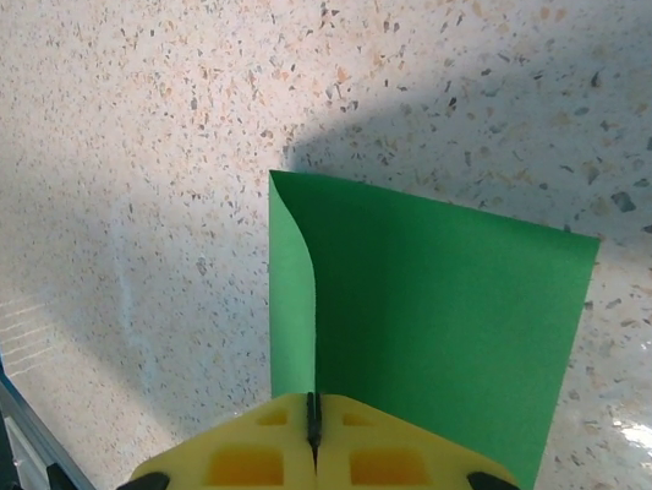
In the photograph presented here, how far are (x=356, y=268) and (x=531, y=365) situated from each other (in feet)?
0.18

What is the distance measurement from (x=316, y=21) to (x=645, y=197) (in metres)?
0.10

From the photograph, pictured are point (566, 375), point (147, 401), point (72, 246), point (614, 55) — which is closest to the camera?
point (614, 55)

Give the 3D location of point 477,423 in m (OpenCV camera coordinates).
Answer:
(0.043, 0.050, 0.137)

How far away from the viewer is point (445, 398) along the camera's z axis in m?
0.14

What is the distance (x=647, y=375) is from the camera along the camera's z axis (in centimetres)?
10.7

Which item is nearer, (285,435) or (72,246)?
(285,435)

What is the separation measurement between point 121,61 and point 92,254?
13.5cm

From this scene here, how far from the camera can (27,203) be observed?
0.37m

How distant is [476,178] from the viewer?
0.400 ft

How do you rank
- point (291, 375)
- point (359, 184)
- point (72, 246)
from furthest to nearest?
point (72, 246), point (291, 375), point (359, 184)

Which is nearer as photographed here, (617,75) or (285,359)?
(617,75)

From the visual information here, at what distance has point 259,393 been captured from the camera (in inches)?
8.35

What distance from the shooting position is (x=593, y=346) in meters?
0.11

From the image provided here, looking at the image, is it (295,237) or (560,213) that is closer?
(560,213)

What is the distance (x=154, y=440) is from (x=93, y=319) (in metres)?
0.09

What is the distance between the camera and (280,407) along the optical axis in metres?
0.08

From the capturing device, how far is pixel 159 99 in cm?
20.7

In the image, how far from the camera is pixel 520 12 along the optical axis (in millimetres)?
106

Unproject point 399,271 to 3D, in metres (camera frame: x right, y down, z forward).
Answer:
(0.021, 0.008, 0.141)

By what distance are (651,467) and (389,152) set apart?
9.9 cm

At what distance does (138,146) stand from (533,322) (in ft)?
0.63

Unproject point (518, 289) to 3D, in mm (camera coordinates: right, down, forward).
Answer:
(48, 11, 121)
